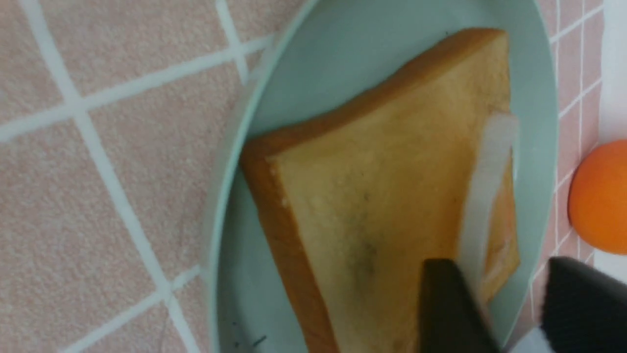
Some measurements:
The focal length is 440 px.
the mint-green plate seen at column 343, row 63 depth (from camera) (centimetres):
13.5
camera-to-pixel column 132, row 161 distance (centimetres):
10.8
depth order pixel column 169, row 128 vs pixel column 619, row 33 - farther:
pixel column 619, row 33
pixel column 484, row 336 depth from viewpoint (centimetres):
7.8
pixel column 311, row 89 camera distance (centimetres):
13.0
